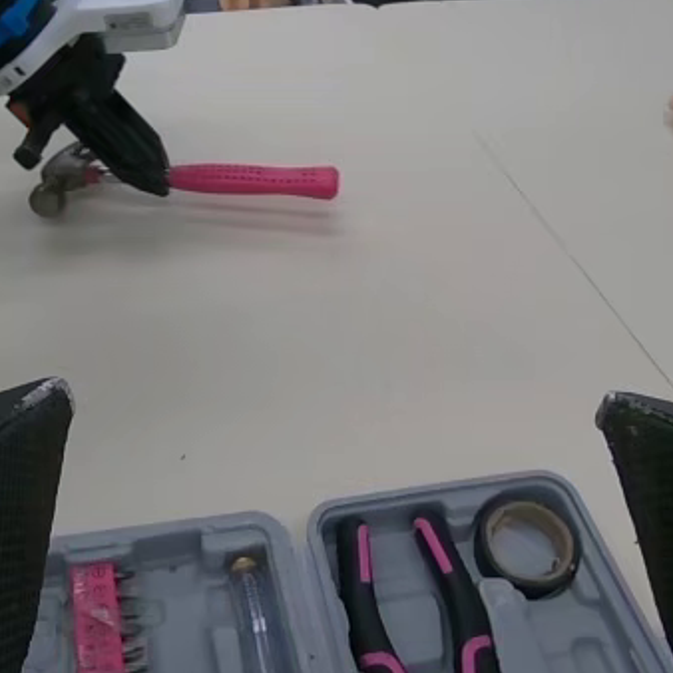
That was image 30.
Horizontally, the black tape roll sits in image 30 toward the right.
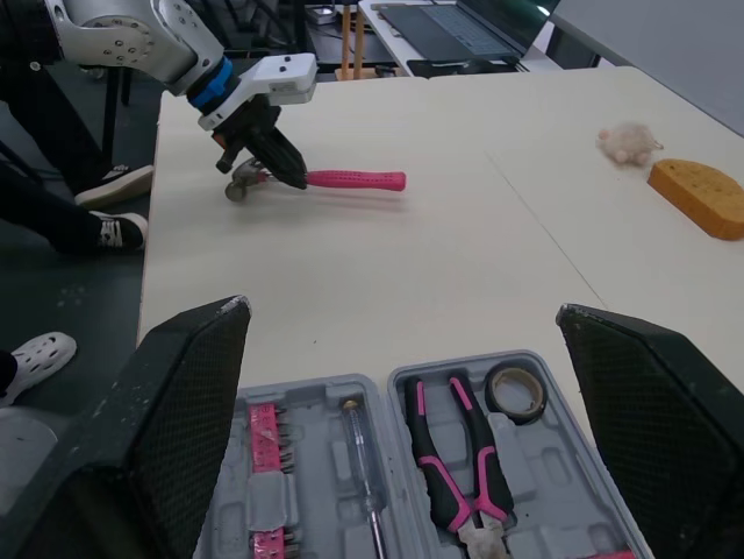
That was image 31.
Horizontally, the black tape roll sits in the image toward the right.
